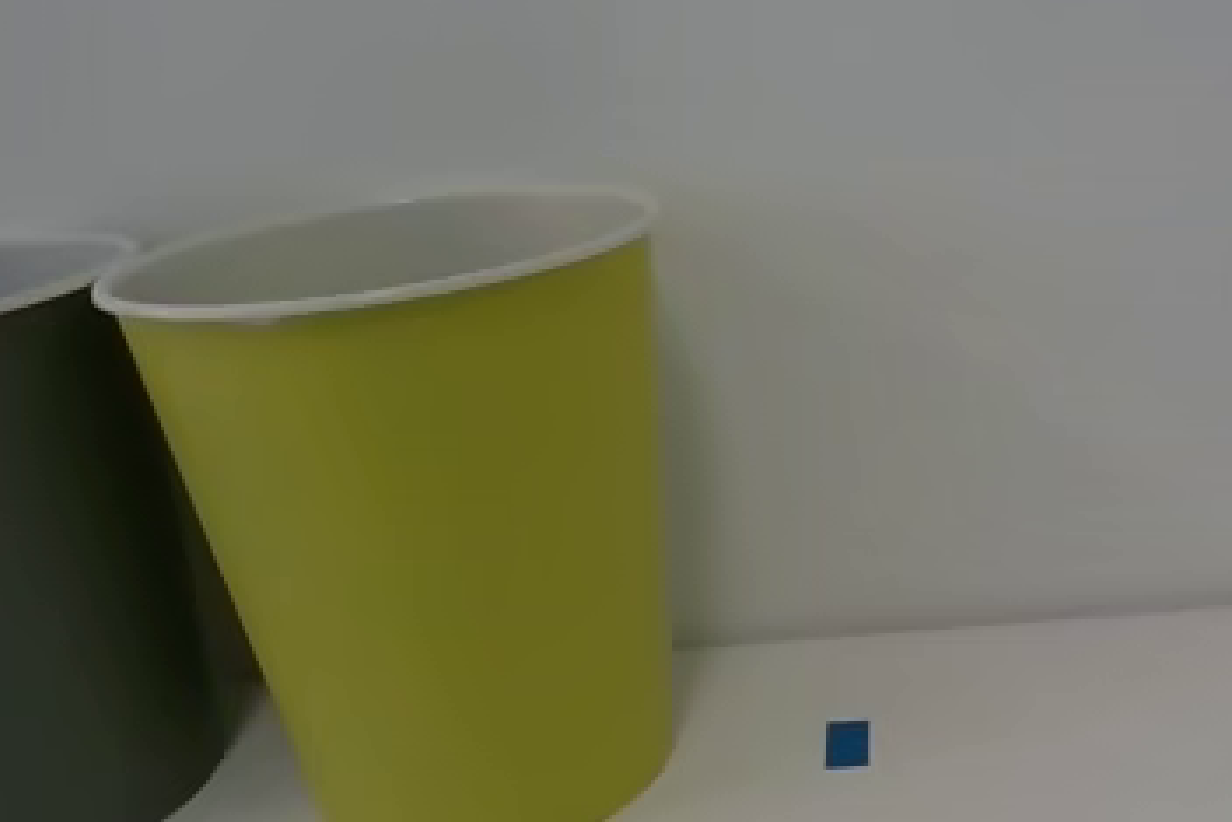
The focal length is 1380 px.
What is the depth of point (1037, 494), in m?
0.659
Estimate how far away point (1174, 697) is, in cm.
60.7
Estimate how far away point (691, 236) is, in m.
0.608
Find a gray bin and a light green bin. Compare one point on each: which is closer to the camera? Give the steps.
Gray bin: pixel (50, 571), depth ≈ 52.0 cm
Light green bin: pixel (435, 536), depth ≈ 47.1 cm
Depths: 47.1 < 52.0
Answer: light green bin
